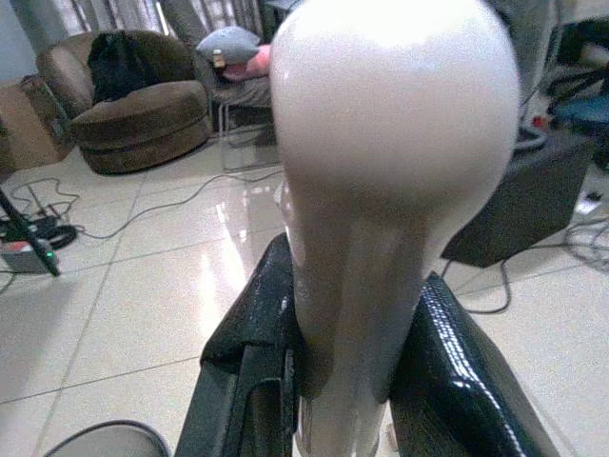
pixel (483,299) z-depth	100 cm.
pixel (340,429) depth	8 cm.
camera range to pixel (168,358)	98 cm.
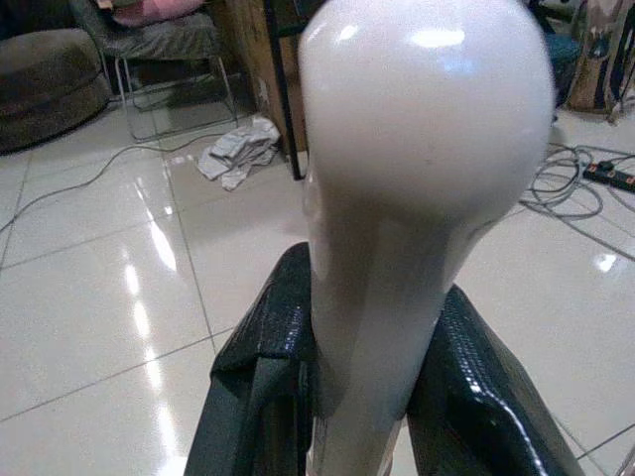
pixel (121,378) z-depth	85 cm.
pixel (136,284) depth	104 cm.
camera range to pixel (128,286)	103 cm.
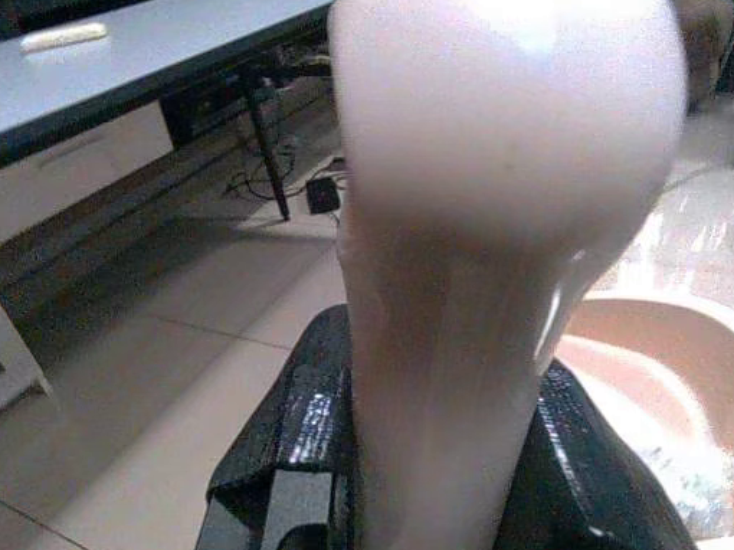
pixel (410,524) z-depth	7 cm.
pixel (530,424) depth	7 cm.
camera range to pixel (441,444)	6 cm.
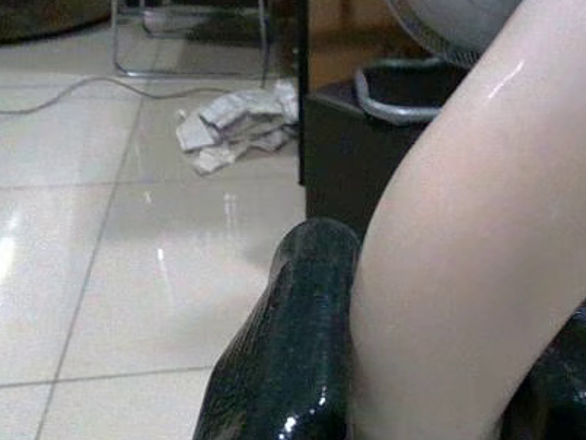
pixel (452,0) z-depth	78 cm.
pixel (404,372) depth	6 cm.
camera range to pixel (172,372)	91 cm.
